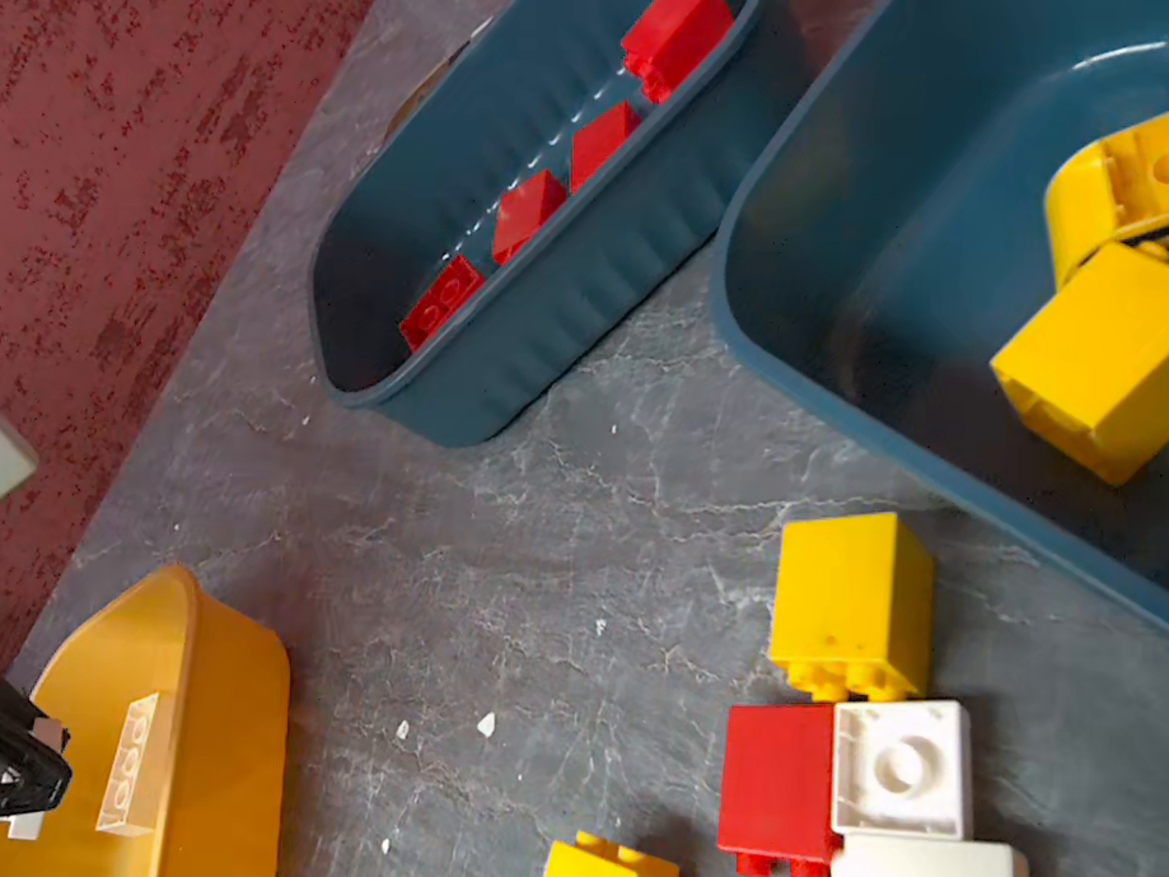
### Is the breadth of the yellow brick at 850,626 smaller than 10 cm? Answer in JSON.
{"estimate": true}

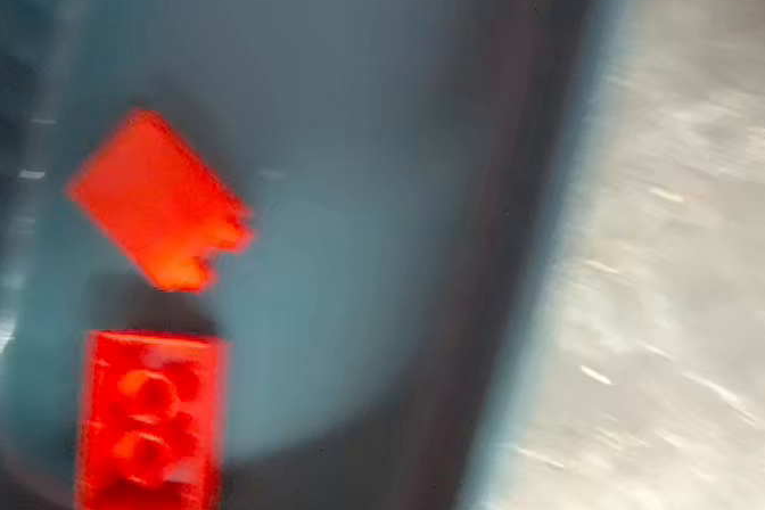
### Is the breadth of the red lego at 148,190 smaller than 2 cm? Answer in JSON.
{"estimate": false}

